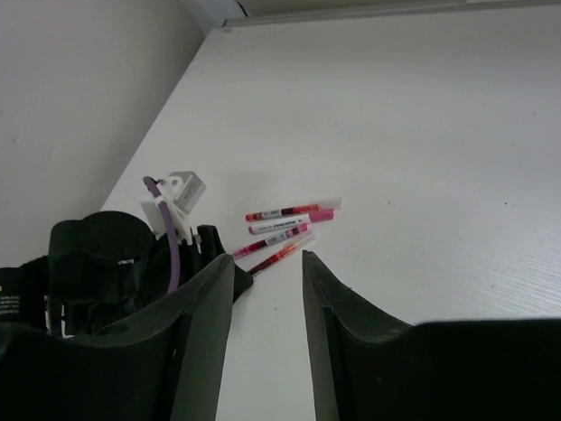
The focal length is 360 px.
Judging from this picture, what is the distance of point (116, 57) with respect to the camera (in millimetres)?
726

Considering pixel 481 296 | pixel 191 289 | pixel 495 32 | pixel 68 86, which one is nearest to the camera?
pixel 191 289

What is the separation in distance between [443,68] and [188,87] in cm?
49.3

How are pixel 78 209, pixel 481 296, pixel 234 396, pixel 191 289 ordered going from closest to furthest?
pixel 191 289 → pixel 481 296 → pixel 234 396 → pixel 78 209

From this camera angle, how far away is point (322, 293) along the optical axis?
0.10 meters

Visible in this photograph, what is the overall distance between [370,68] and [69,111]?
0.56 m

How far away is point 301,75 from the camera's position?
598mm

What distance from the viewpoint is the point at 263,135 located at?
22.70 inches

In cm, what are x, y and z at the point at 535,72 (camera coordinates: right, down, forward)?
(29.8, -16.1, 41.4)

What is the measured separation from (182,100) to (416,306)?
0.59 metres

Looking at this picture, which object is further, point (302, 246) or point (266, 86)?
point (266, 86)

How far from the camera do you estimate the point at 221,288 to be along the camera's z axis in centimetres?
11.5

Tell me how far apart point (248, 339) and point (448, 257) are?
0.817 feet

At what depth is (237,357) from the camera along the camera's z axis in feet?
1.42

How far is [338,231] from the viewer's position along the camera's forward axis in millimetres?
443

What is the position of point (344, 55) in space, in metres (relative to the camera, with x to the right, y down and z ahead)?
(0.103, -0.248, 0.572)

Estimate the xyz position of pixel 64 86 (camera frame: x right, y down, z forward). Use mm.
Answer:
(-402, -231, 659)

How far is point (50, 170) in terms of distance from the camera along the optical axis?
0.67 meters

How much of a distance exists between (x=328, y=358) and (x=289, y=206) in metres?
0.43

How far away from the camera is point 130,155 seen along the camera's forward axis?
792 millimetres

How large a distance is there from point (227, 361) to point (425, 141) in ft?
1.20

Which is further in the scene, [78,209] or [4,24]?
[78,209]

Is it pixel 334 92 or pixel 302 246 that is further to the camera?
pixel 334 92
